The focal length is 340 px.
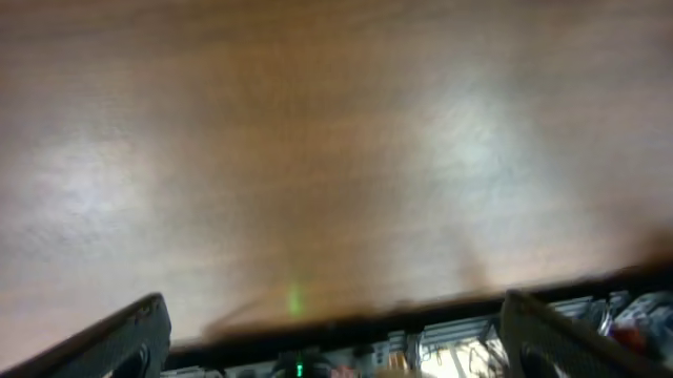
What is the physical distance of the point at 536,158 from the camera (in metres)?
0.253

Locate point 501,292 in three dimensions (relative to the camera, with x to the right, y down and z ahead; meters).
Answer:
(0.186, 0.117, 0.387)

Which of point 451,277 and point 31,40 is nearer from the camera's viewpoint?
point 31,40

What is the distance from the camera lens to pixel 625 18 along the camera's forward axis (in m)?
0.190

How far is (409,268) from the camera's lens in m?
0.324

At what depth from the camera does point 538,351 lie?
78 mm

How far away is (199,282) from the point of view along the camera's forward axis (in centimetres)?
28.7

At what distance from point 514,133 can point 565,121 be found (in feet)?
0.118

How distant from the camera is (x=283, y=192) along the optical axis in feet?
0.774

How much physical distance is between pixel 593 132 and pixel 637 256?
0.238 metres

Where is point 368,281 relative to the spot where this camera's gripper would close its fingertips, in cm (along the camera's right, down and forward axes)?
(3.0, 5.5, 23.3)

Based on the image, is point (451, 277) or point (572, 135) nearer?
point (572, 135)

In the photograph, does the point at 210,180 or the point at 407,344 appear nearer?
the point at 210,180

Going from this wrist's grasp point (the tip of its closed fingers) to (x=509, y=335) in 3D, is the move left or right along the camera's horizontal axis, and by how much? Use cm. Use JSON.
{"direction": "right", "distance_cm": 4.7}

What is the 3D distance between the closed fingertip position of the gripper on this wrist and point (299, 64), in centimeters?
13.1

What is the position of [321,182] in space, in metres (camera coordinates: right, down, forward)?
(-0.012, -0.005, 0.235)

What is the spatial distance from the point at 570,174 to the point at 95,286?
0.390m

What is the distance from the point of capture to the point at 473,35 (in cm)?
18.3

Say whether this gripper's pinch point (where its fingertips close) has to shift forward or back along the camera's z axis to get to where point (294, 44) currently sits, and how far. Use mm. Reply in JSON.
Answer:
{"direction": "forward", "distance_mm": 77}

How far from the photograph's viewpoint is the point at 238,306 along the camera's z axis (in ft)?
1.050

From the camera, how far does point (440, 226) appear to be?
0.288 meters

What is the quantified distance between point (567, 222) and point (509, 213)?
70 millimetres

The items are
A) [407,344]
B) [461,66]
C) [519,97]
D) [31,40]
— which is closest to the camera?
[31,40]

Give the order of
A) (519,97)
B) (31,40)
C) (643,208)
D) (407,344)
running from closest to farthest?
(31,40) < (519,97) < (643,208) < (407,344)

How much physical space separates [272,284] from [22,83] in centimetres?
21.8

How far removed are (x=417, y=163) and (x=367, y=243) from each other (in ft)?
0.282

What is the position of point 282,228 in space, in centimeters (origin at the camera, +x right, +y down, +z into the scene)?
(-4.2, 2.9, 25.9)
